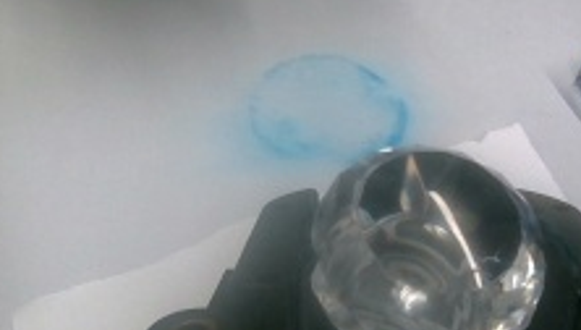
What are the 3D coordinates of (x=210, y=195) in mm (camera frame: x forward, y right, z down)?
(161, -21, 9)

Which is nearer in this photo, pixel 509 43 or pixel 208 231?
pixel 208 231

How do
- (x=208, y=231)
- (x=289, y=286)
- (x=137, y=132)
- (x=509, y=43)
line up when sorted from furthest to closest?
(x=509, y=43)
(x=137, y=132)
(x=208, y=231)
(x=289, y=286)

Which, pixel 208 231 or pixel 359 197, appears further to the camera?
pixel 208 231

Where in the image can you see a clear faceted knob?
(422, 257)

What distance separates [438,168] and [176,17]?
0.141 meters

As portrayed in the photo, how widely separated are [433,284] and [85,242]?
0.341 ft

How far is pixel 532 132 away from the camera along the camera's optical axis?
0.568ft

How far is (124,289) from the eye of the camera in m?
0.145

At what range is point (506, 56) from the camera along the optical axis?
0.633 ft

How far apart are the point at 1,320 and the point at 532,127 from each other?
6.15 inches

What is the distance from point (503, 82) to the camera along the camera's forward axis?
18.6cm

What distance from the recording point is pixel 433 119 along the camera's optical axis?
176 mm

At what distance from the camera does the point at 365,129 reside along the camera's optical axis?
0.572 feet

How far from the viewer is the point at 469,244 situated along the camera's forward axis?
0.081 metres

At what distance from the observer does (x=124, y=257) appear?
15.0 cm

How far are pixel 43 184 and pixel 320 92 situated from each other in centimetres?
8.4

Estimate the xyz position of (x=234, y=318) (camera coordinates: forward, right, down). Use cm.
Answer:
(7.4, -0.7, 2.0)
